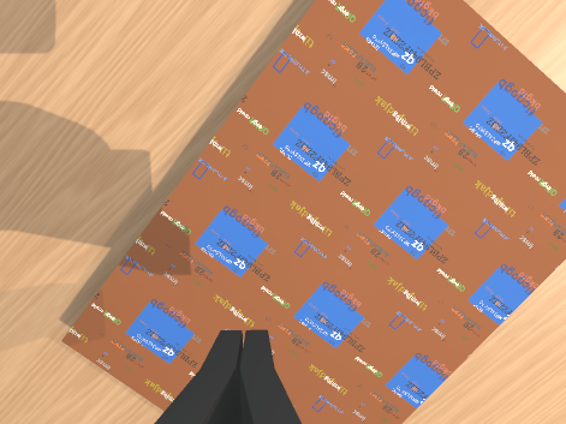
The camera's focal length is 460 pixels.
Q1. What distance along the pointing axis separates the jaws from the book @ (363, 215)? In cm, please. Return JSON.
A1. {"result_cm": 6.6}

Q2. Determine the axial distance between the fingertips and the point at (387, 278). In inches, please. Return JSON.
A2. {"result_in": 2.6}

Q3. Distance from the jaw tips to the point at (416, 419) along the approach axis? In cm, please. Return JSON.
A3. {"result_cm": 8.5}

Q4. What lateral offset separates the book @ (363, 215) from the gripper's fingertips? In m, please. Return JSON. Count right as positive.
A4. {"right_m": 0.042}

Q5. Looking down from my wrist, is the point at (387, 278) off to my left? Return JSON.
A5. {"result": false}

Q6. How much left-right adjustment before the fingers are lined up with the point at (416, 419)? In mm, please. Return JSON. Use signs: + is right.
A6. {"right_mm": 74}

